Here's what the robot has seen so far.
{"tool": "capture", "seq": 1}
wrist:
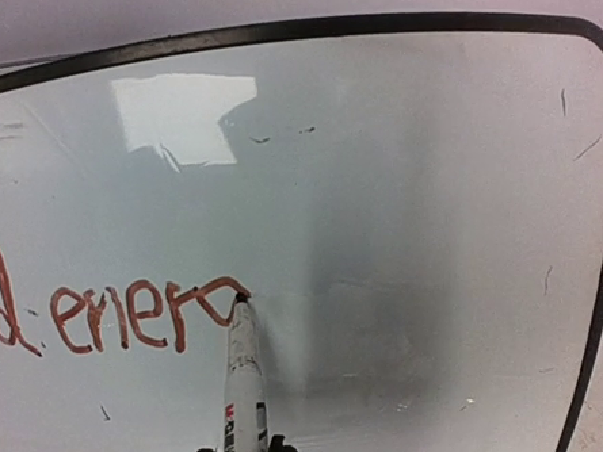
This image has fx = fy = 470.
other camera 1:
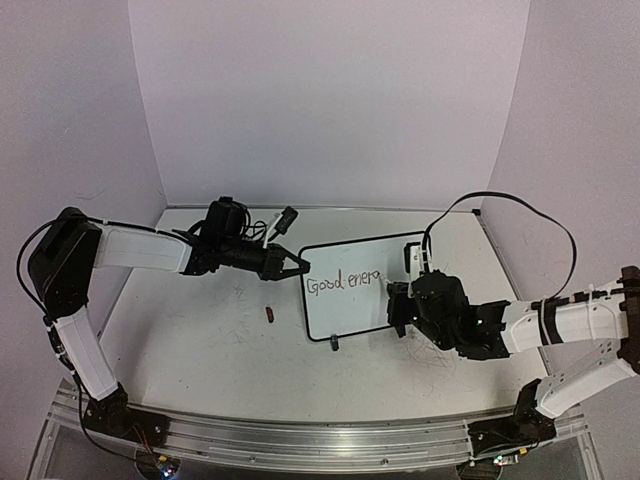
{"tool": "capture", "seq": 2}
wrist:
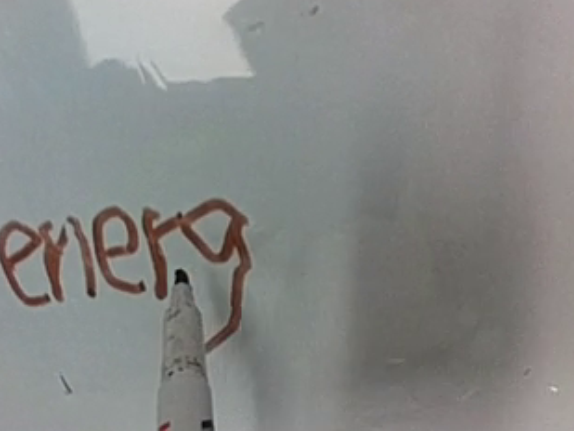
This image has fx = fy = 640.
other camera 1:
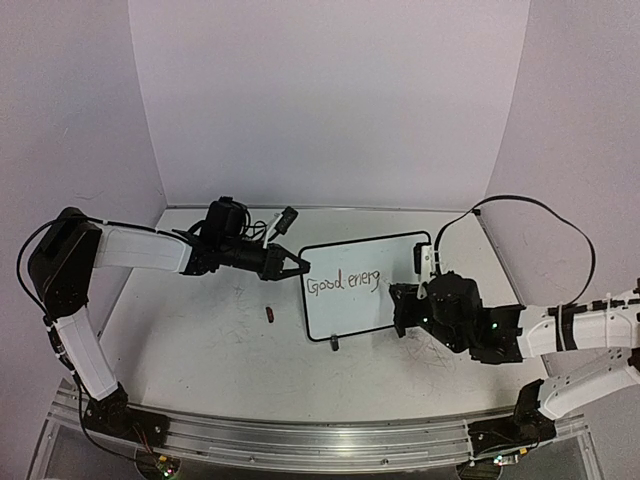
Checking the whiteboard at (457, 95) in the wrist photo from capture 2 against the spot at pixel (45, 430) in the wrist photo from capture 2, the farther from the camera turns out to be the spot at pixel (45, 430) in the wrist photo from capture 2.
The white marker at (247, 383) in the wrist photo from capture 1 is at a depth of 0.11 m.
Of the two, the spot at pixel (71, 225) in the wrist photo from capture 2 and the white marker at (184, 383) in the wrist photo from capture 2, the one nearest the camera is the white marker at (184, 383) in the wrist photo from capture 2.
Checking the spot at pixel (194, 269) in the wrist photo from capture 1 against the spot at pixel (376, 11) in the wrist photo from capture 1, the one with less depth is the spot at pixel (194, 269) in the wrist photo from capture 1.
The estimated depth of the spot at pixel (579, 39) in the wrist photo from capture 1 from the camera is 0.12 m.
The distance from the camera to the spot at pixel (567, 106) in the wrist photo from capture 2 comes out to 0.14 m.
